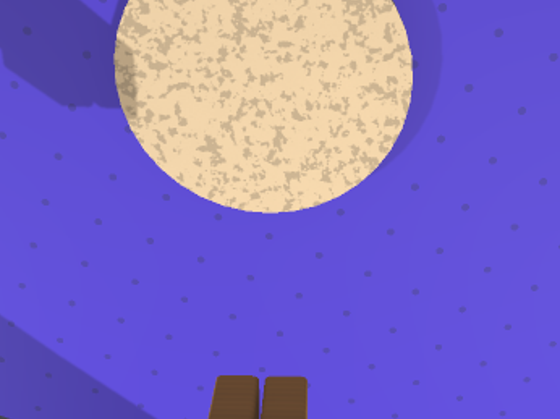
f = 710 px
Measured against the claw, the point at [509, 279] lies right.
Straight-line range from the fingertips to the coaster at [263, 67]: 9.8 cm.
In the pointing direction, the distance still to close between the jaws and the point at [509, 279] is 8.9 cm.
